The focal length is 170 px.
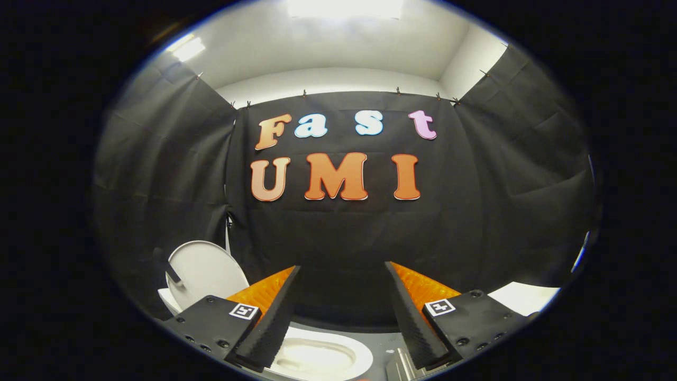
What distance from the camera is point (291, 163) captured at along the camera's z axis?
1.122m

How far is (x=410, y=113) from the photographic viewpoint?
1.099 meters

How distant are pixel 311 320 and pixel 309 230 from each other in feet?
2.671

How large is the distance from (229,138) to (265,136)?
1.333ft

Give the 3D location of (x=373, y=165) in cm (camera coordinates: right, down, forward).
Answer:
(18.2, -22.5, 105.0)

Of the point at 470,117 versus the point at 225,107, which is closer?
the point at 470,117

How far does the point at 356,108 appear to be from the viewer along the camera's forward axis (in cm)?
115.1

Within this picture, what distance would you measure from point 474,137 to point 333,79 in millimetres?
1429

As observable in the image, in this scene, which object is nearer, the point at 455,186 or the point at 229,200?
the point at 455,186

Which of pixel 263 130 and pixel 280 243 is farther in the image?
pixel 263 130

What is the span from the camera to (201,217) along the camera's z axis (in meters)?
0.924

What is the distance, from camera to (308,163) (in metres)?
1.104

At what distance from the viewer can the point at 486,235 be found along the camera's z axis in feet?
2.816

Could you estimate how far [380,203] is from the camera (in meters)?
1.006

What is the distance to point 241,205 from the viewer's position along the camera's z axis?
118.3 cm

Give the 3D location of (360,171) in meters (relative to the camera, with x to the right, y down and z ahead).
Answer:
(0.105, -0.181, 1.051)

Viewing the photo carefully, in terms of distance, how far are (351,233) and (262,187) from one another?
725mm

